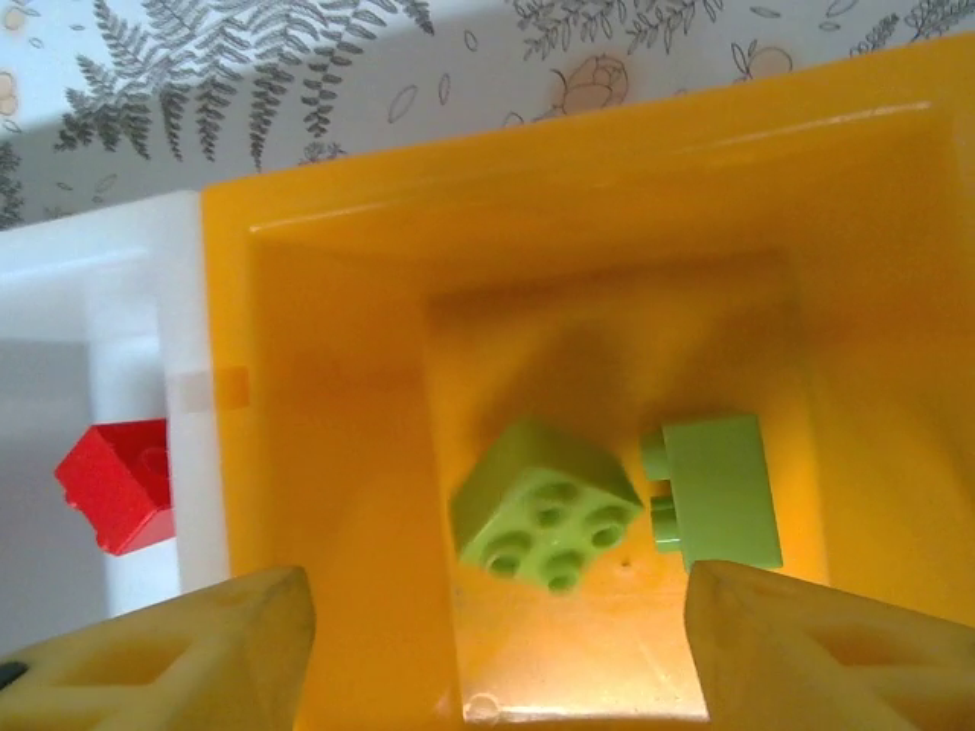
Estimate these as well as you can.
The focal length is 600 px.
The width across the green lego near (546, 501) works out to 0.034 meters.
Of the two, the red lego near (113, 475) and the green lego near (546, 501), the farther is the red lego.
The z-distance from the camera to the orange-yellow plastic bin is 0.144 meters.
